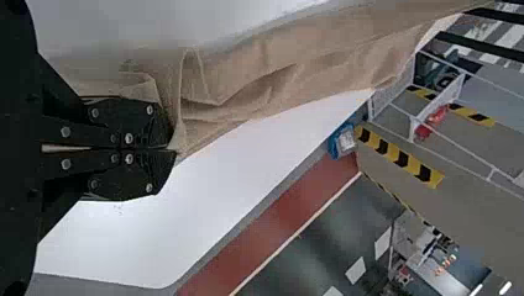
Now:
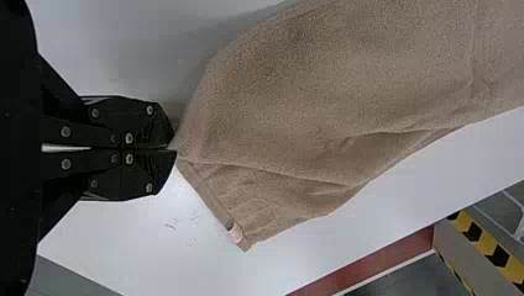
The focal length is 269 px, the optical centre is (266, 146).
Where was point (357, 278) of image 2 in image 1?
[306, 215]
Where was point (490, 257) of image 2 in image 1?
[397, 162]
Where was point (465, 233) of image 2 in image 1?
[377, 150]
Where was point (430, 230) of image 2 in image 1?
[353, 155]
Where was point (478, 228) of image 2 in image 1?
[385, 143]
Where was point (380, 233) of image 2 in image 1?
[288, 155]
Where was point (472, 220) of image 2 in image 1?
[380, 137]
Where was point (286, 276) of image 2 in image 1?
[222, 215]
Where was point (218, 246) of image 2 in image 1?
[146, 202]
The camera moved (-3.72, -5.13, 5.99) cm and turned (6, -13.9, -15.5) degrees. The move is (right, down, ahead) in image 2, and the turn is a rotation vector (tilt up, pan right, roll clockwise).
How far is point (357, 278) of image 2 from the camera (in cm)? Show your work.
In image 1: (306, 215)
Lens distortion: small
Corrected for the turn = (306, 215) rotated by (-6, 13.9, 15.5) degrees = (352, 269)
Shift in y = 269 - 278 = -9 px, too small to triangulate
Depth: about 255.2 cm
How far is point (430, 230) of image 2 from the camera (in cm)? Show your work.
In image 1: (353, 155)
Lens distortion: small
Corrected for the turn = (353, 155) rotated by (-6, 13.9, 15.5) degrees = (423, 222)
Shift in y = 222 - 230 = -8 px, too small to triangulate
Depth: about 237.2 cm
